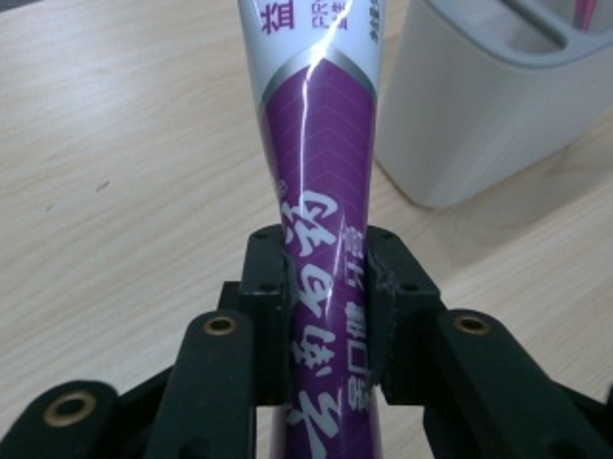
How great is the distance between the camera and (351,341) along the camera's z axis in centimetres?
8.3

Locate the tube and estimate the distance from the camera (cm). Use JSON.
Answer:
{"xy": [322, 180], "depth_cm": 8.8}

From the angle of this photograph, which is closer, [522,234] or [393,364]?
[393,364]

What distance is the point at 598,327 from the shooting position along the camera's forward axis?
0.229 metres

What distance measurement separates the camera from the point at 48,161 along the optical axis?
25.4 cm

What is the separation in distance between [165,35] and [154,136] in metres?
0.102

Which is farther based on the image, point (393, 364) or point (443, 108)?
point (443, 108)

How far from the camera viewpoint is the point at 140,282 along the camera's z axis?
0.222 metres

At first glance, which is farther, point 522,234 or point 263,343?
point 522,234

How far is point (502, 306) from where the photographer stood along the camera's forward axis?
0.756ft

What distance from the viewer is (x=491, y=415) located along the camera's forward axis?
0.051 metres

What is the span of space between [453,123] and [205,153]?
5.88 inches

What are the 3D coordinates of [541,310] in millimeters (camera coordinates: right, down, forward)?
(128, 44, 231)

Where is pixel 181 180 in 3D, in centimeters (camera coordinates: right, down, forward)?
(-7.8, -3.0, 25.5)

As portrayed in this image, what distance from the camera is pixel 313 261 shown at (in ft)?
0.281

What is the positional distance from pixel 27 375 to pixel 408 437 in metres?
0.185

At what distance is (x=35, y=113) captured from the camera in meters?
0.272

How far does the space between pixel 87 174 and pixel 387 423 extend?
22.2 centimetres
